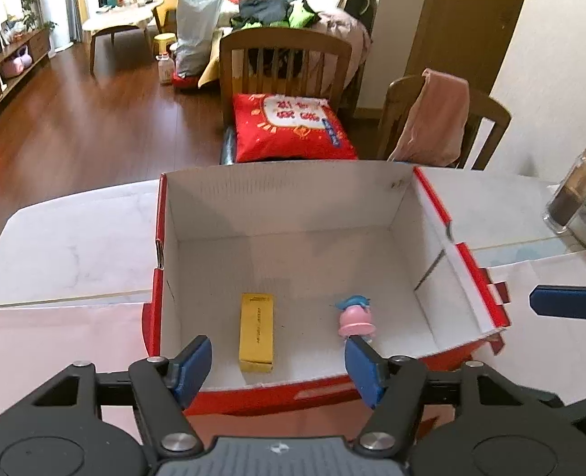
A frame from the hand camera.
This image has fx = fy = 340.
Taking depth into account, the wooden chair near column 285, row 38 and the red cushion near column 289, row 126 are 368 mm apart.
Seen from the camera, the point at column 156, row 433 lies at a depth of 57 mm.
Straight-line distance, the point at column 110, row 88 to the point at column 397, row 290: 2766 mm.
